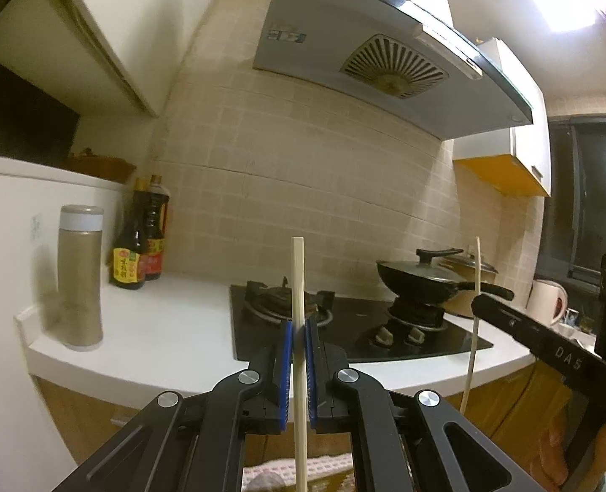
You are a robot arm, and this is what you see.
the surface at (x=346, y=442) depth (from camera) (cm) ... 34.8
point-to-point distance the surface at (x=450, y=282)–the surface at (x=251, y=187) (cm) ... 66.8
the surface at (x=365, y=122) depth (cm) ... 91.2
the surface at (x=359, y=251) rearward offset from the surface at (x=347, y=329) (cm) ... 39.0
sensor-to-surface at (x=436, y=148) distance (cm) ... 102.4
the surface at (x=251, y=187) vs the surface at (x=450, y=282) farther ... surface at (x=251, y=187)
